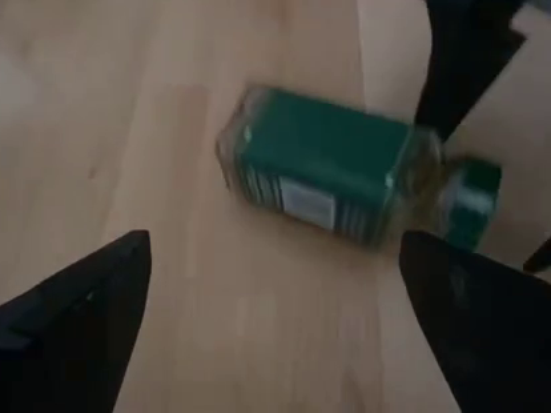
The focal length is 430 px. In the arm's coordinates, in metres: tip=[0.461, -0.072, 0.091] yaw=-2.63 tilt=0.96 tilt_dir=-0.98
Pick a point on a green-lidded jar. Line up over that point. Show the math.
Green-lidded jar: pixel (332, 164)
Going straight down, the gripper lands at: (288, 336)
Gap right in the picture ~ 0.022 m
Gap up in the picture ~ 0.051 m
Picture right, in the arm's axes = (cos(yaw), sin(yaw)) = (cos(-2.63), sin(-2.63)) = (-0.872, -0.490)
Picture up, in the arm's axes = (-sin(yaw), cos(yaw)) = (0.490, -0.872)
Move = gap right * picture right + gap up * picture up = 0.022 * (-0.872, -0.490) + 0.051 * (0.490, -0.872) = (0.006, -0.055) m
Target = tip + move = (0.461, -0.072) + (0.006, -0.055) = (0.467, -0.127) m
Length of the move = sqrt(0.006**2 + (-0.055)**2) = 0.055 m
Lined up before the move (within 0.02 m)? 0.055 >= 0.02, so no
